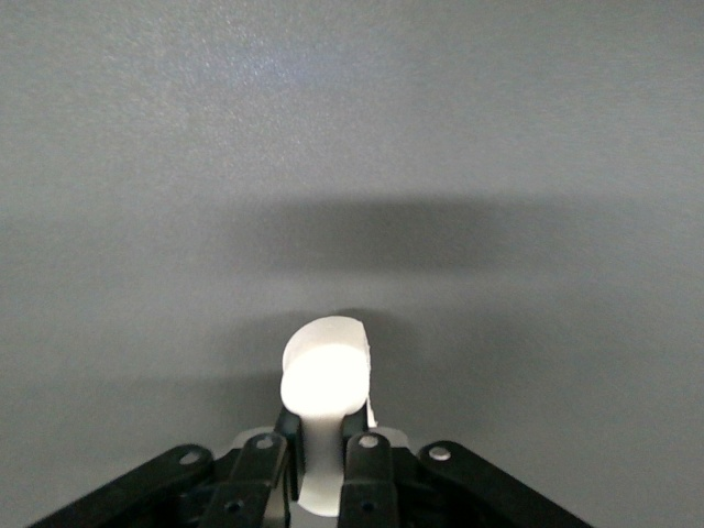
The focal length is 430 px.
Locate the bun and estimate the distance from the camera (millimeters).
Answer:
(325, 380), 135 millimeters

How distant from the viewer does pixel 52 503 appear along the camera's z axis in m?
0.18

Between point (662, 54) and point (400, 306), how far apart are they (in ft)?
0.45

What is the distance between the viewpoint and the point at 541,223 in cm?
16.9

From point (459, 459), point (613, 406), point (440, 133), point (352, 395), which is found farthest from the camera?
point (613, 406)

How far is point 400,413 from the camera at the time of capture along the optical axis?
0.18m

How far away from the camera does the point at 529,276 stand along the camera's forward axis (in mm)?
173

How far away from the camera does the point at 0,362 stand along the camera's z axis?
6.65 inches

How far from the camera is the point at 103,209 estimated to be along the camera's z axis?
15.8 cm

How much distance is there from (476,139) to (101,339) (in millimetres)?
166

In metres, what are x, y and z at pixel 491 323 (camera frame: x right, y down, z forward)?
(0.056, 0.023, 0.177)

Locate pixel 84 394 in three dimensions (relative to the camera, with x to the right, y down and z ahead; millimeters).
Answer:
(-112, 52, 174)

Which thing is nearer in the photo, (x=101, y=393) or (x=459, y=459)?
(x=459, y=459)

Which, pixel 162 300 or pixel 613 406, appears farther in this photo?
pixel 613 406

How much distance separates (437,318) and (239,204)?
9.0 cm

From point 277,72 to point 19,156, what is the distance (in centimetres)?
9.8

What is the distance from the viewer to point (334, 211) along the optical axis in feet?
0.54

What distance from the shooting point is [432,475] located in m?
0.11
